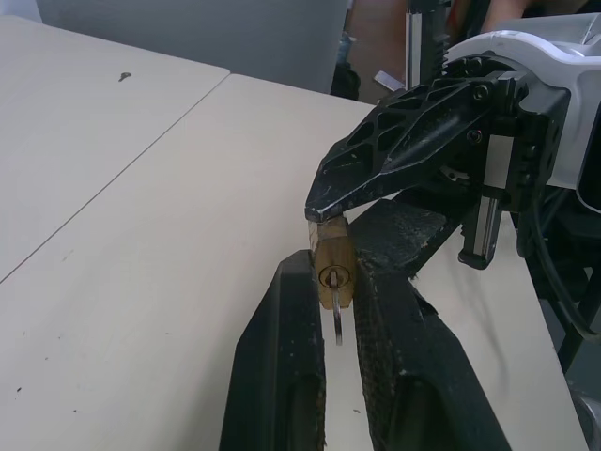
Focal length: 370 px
**How much more distant from the viewpoint is the surface at [133, 325] than the surface at [410, 241]? [meters] Roughly is fine.**
0.12

**Check: the surface at [129, 186] nearer than 0.24 metres to camera?**
No

**Taking 0.3 metres as the threshold, is the surface at [38, 392] beyond it from the camera?**
No

**please estimate depth for the surface at [185, 278]
[meters] Roughly is fine.**
0.26

